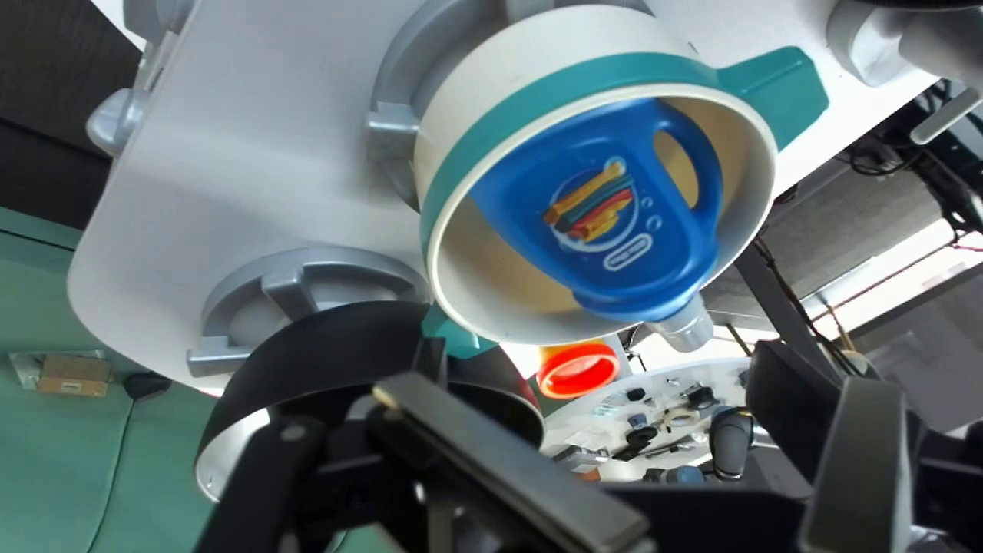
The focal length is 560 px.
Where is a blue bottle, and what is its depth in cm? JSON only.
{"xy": [578, 198], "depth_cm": 17.3}
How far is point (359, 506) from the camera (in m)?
0.109
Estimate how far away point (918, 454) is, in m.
0.095
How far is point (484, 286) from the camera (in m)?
0.217
